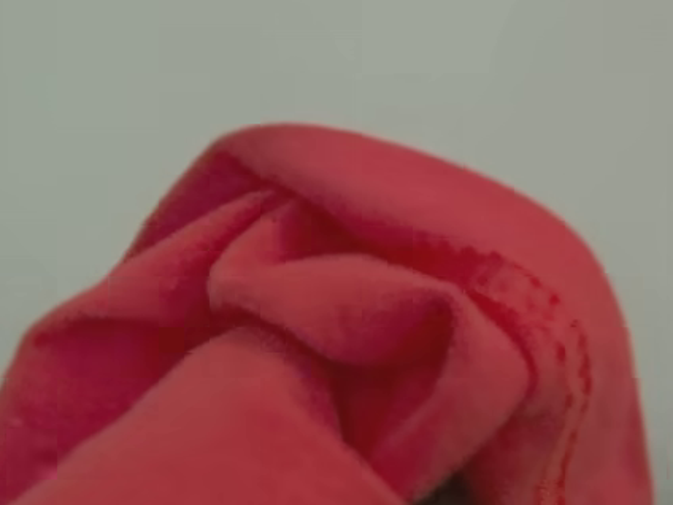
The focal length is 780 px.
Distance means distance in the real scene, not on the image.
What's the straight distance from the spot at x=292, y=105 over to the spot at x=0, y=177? ~19 centimetres
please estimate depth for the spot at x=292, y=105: Maybe 54 centimetres.
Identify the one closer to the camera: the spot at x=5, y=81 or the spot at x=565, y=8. The spot at x=5, y=81, it seems.
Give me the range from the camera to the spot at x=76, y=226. Approximately 51 centimetres.
